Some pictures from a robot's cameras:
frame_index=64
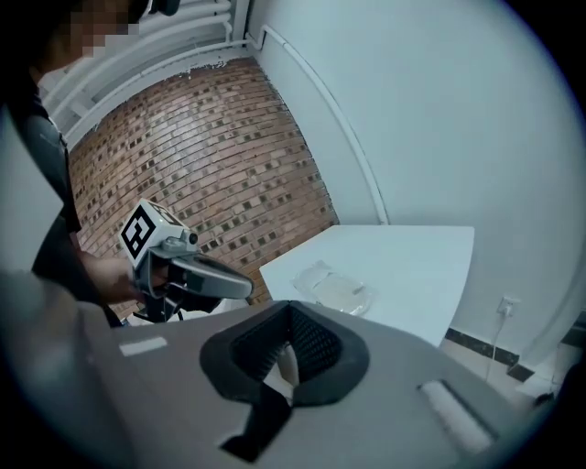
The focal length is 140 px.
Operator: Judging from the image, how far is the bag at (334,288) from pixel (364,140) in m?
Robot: Close to 0.676 meters.
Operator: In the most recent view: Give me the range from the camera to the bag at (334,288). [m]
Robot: Its depth is about 0.339 meters.
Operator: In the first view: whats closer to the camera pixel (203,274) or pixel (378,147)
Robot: The nearer one is pixel (203,274).
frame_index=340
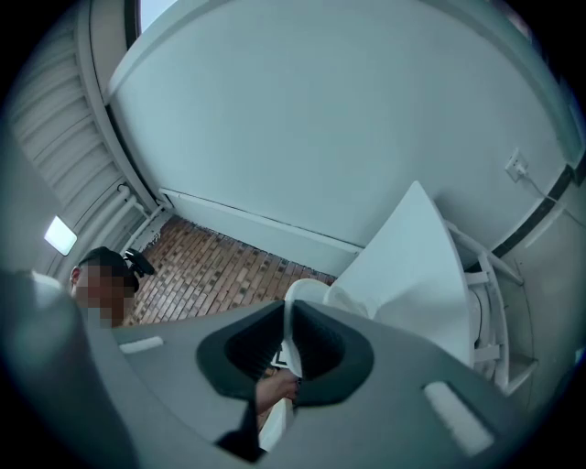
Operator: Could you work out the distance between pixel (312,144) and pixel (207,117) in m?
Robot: 0.442 meters
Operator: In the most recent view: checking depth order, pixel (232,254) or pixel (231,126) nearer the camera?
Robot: Pixel (231,126) is closest.
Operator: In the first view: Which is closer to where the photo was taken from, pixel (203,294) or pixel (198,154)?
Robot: It's pixel (203,294).
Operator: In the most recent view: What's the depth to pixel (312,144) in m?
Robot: It's roughly 0.387 meters from the lens.
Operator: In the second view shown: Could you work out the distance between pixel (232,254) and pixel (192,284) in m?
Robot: Roughly 0.401 meters.
